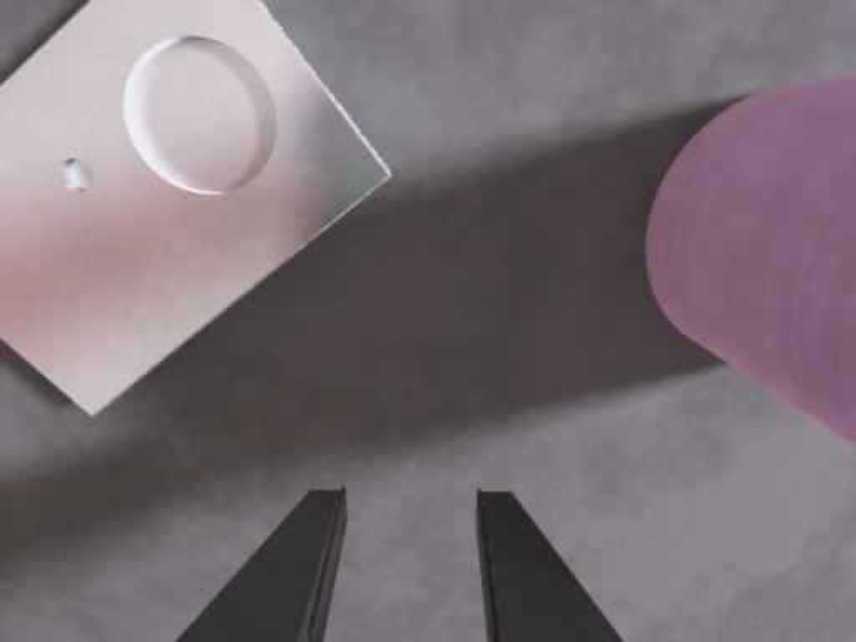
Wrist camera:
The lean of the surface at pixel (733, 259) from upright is 0 deg.
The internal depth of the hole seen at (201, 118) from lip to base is 0.4 centimeters.
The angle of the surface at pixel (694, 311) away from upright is 0 deg.
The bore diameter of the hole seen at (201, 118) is 2.7 centimeters.
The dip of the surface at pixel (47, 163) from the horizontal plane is 0 deg.
